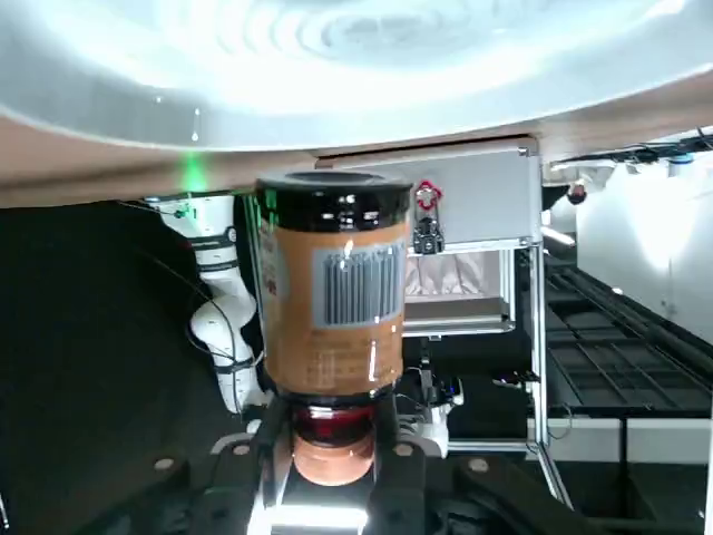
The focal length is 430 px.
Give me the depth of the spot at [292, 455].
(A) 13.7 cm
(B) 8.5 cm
A
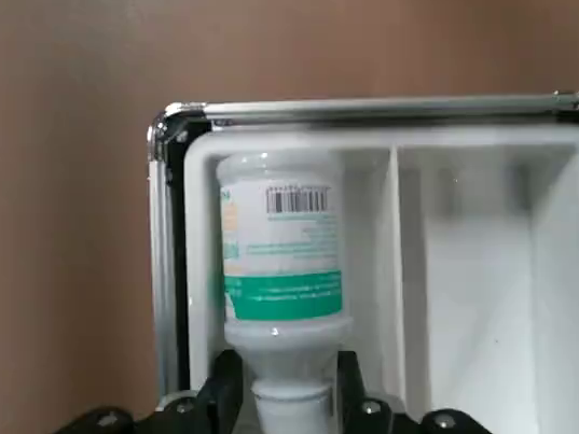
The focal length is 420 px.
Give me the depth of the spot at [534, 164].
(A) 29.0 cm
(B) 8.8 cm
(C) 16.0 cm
C
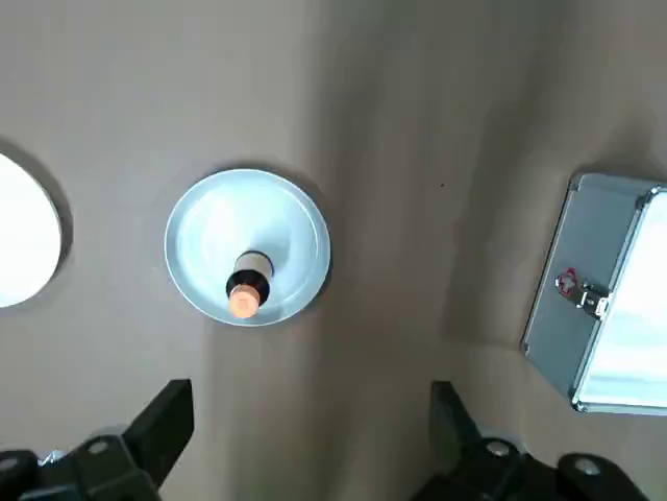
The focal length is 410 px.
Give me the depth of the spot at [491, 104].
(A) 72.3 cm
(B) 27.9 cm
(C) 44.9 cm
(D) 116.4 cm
C
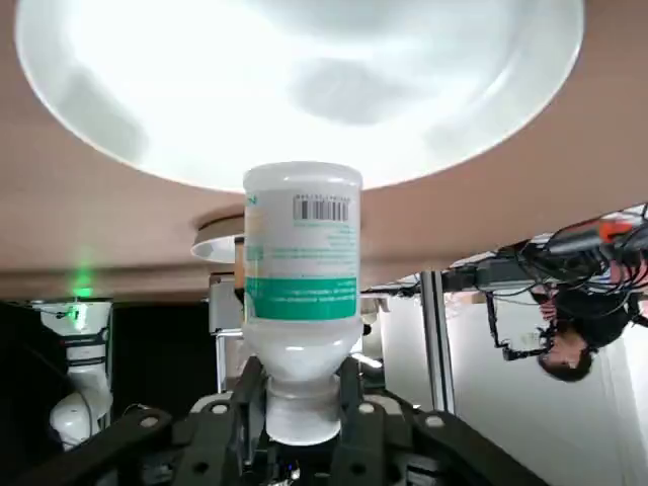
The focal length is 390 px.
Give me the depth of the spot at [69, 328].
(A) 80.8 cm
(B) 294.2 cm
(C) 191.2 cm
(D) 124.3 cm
D
